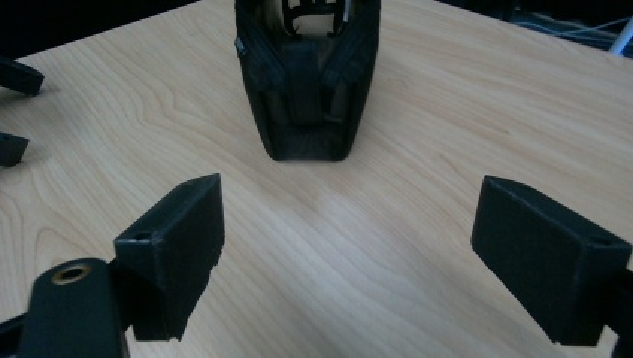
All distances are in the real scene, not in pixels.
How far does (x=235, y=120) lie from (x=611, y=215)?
263 mm

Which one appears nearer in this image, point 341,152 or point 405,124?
point 341,152

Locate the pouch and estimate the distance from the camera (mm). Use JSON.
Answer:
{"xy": [311, 82], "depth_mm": 181}

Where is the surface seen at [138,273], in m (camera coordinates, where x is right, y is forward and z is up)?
(-0.035, 0.063, -0.019)

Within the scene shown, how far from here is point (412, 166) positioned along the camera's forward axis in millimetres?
225

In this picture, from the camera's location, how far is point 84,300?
0.05 meters

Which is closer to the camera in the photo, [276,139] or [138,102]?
[276,139]

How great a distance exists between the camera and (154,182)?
21.9cm

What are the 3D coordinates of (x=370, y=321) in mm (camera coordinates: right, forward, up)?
(27, 157, -69)

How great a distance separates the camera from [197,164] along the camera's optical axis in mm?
230

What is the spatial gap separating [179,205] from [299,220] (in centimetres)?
12.6

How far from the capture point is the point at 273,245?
7.31 inches

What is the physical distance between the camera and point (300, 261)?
17.8 cm

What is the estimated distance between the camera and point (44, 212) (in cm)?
20.3

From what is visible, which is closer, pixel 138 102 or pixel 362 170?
pixel 362 170

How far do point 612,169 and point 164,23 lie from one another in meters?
0.46

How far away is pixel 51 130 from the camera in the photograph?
0.26 metres

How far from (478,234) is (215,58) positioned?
312 mm
